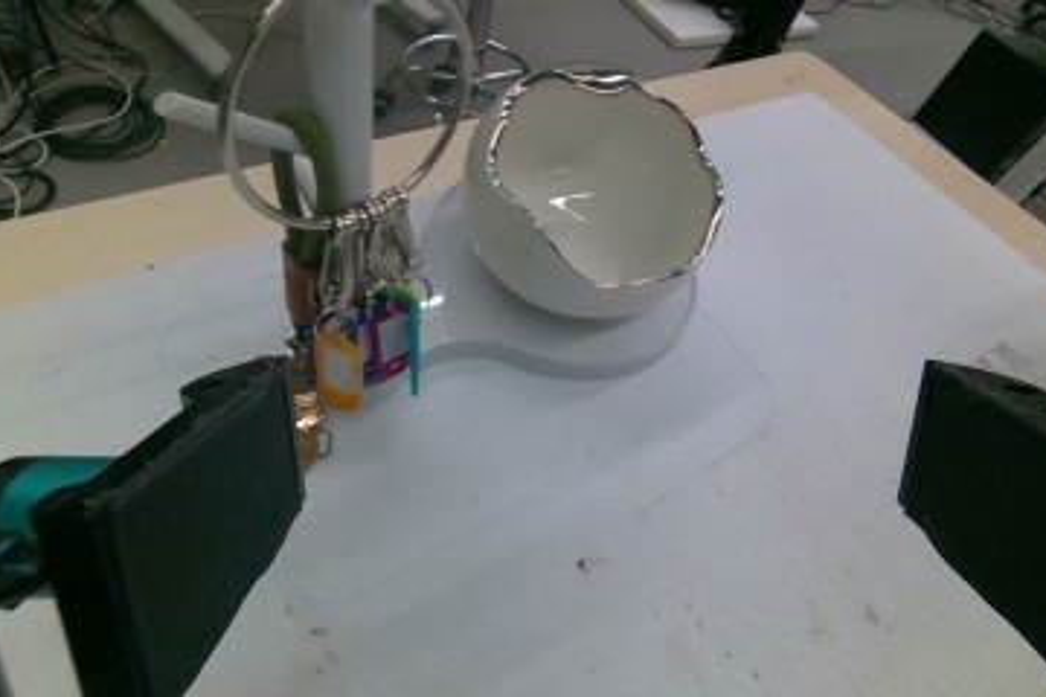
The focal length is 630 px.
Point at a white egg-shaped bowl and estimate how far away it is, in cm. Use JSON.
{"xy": [594, 193], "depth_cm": 37.2}
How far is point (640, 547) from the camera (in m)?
0.298
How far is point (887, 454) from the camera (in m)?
0.364
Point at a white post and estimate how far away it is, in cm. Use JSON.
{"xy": [338, 47], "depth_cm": 18.2}
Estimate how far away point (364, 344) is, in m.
0.268
